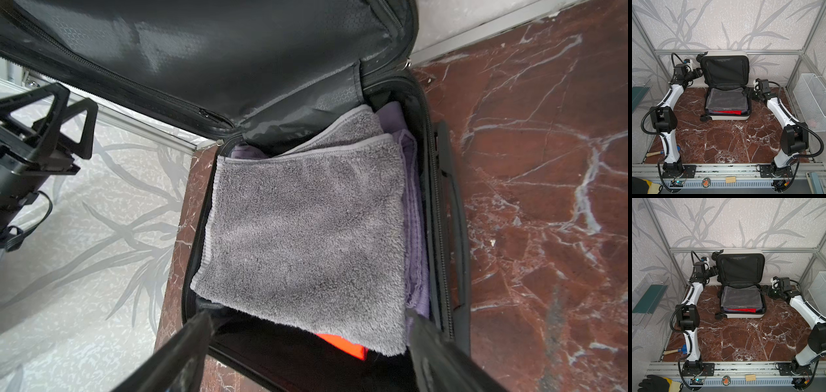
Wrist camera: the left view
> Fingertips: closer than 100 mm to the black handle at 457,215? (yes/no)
no
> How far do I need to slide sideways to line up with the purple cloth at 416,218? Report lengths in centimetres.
10.7 cm to the right, approximately.
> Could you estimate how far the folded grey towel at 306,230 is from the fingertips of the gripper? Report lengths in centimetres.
16.3 cm, roughly.
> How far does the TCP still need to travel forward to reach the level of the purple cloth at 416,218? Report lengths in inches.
Estimated 4.6 in.
